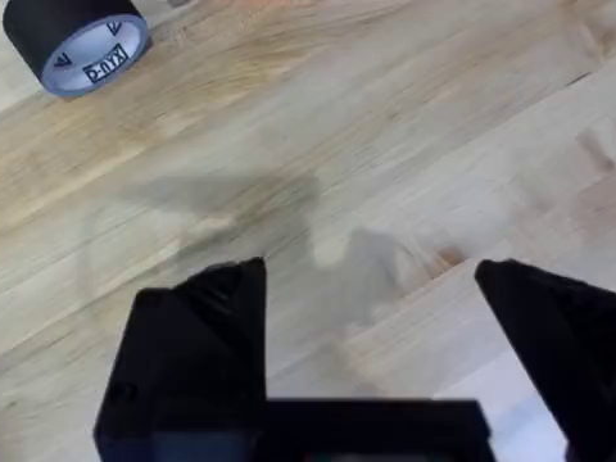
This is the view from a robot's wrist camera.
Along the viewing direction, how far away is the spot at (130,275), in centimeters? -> ~39.6 centimeters.
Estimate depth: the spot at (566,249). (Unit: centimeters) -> ~45.2 centimeters.
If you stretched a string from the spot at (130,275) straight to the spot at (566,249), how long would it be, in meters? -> ~0.396 meters.
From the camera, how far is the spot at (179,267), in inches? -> ~15.8 inches.
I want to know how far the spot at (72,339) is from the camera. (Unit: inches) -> ~15.3 inches.
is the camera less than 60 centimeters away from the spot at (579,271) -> Yes.
